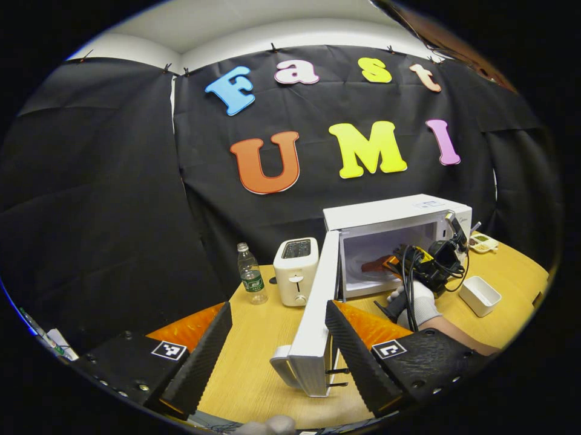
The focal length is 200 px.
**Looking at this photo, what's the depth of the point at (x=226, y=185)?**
81 centimetres.

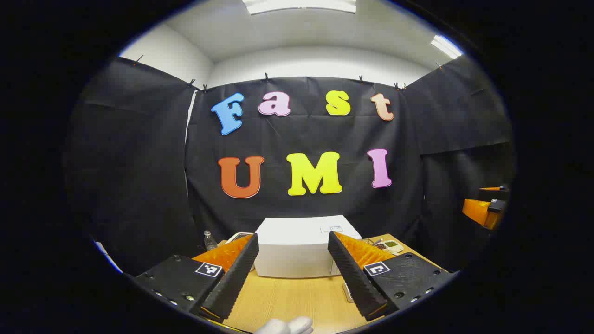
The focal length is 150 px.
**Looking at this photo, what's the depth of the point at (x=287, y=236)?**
48 centimetres.

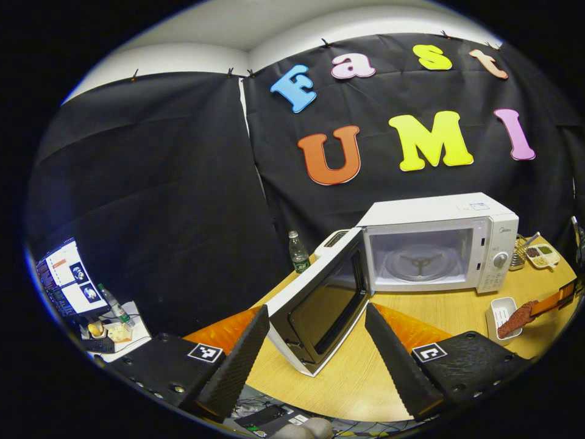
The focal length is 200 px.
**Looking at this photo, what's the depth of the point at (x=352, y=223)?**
88 centimetres.

